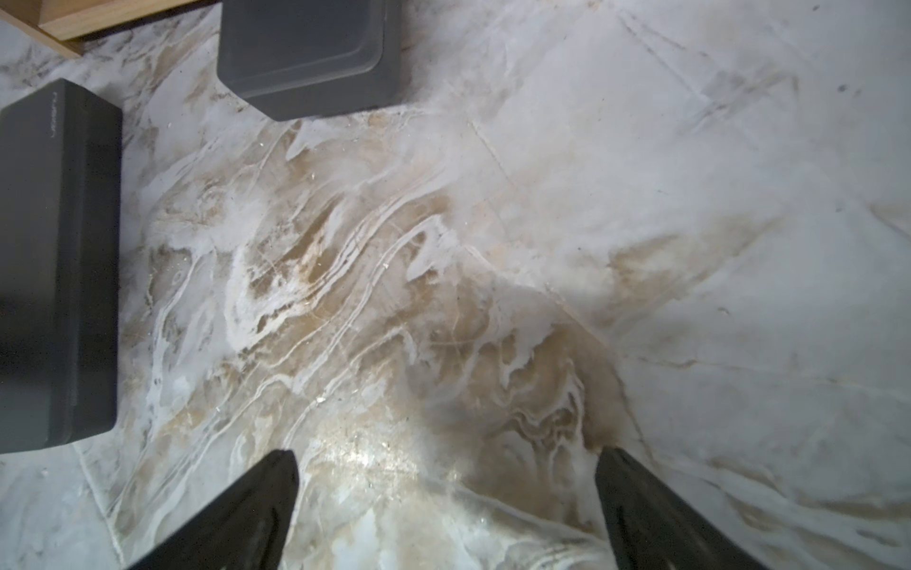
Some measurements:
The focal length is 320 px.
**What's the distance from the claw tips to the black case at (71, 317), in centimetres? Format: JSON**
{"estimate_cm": 21.3}

